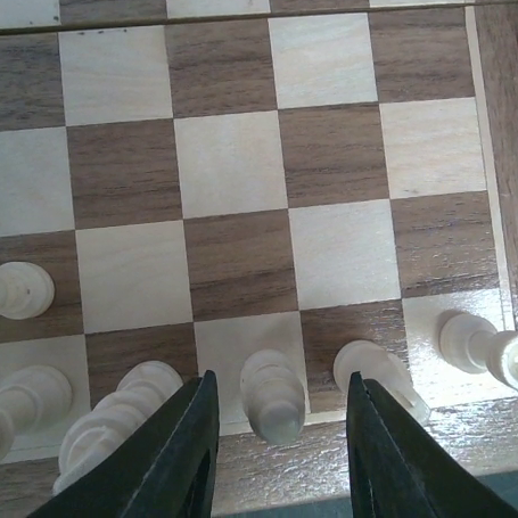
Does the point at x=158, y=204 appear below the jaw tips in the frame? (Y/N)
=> N
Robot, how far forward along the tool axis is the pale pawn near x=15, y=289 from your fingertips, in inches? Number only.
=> 0.8
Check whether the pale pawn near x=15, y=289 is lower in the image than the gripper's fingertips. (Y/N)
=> N
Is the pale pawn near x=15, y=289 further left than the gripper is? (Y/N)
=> Y
